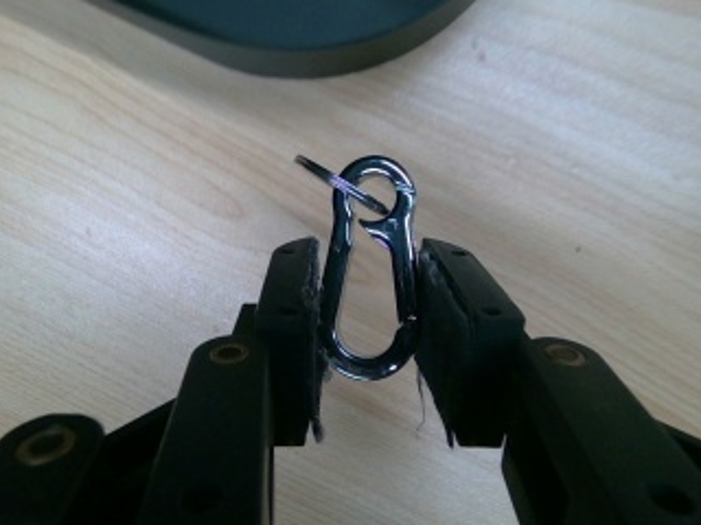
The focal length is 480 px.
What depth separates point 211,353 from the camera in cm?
7.2

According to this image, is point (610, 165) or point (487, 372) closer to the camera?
point (487, 372)

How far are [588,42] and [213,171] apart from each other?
127mm

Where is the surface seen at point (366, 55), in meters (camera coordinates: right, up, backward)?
(0.005, 0.060, -0.139)

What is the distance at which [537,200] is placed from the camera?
15.8 cm

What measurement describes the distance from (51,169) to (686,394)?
22.9 centimetres

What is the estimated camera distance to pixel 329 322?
97mm

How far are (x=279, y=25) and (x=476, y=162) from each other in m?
0.078

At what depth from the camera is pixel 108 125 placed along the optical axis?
157 millimetres

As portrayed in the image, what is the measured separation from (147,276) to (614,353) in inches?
6.31

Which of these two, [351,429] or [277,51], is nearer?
[277,51]

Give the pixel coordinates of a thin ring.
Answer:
[338, 180]

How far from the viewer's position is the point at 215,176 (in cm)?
15.8

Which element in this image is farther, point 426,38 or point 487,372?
point 426,38

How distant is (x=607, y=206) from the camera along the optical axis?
15.8cm

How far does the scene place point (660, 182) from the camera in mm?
157

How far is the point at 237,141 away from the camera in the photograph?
0.514 feet

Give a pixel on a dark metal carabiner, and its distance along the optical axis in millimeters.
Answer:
(371, 272), 161 millimeters

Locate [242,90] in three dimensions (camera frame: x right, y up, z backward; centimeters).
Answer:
(-3.6, 5.7, -15.5)
